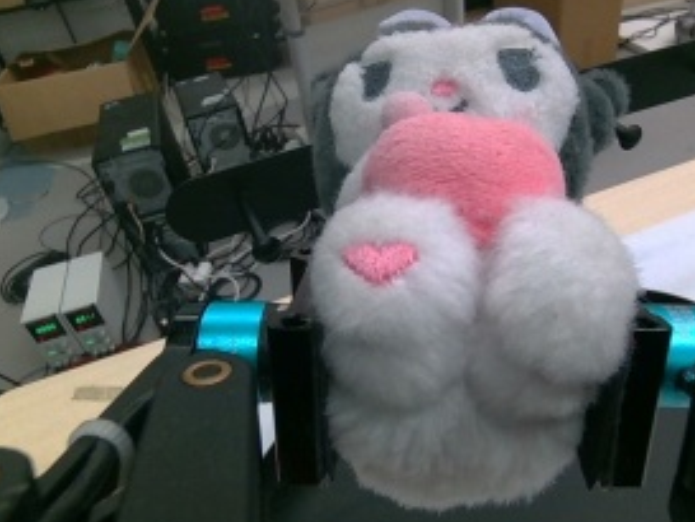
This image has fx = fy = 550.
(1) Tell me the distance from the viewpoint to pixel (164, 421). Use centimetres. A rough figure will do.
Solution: Roughly 6 cm.
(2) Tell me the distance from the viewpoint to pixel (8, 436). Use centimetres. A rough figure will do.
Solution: Roughly 40 cm.
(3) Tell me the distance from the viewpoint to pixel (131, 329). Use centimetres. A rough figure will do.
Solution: Roughly 145 cm.
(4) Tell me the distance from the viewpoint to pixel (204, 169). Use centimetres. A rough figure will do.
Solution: Roughly 162 cm.
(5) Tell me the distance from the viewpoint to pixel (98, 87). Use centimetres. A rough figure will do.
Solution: Roughly 211 cm.
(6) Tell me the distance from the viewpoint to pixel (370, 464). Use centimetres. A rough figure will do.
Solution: Roughly 8 cm.
